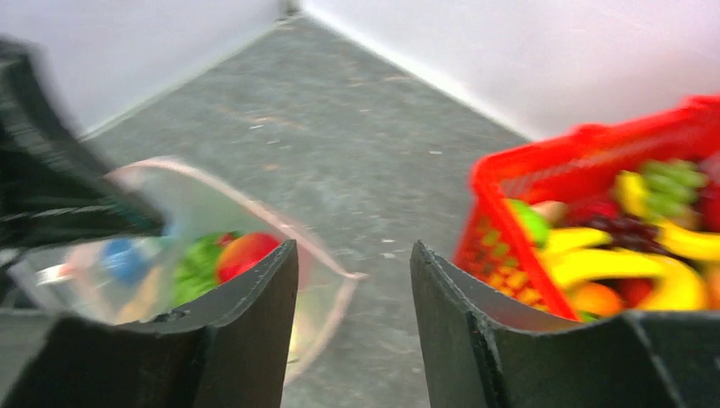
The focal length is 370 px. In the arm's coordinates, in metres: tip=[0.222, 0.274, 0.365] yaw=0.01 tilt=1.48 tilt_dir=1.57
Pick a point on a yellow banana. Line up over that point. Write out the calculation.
Yellow banana: pixel (631, 190)
Where the gripper would land: (331, 381)
Gap right in the image ≈ 0.355 m
Gap up in the image ≈ 0.190 m
Image right, in the arm's axes = (cos(yaw), sin(yaw)) = (cos(0.01), sin(0.01)) = (1.000, 0.010)
Image up, in the arm's axes = (-sin(yaw), cos(yaw)) = (-0.010, 1.000)
Move = gap right × image right + gap up × image up = 0.355 × (1.000, 0.010) + 0.190 × (-0.010, 1.000) = (0.353, 0.194) m
Target = tip + move = (0.222, 0.274) + (0.353, 0.194) = (0.575, 0.468) m
Length of the move = √(0.353² + 0.194²) = 0.403 m
Lined up to begin with (within 0.02 m)? 0.403 ≥ 0.02, so no
